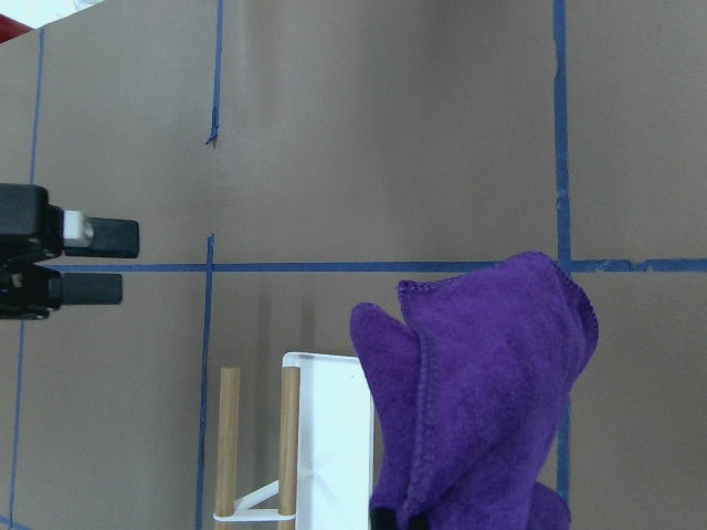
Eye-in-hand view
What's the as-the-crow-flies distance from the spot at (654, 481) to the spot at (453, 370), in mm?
317 millimeters
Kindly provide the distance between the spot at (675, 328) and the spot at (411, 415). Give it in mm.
318 millimeters
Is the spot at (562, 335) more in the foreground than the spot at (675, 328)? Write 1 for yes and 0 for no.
1
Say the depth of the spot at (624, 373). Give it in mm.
399 millimeters
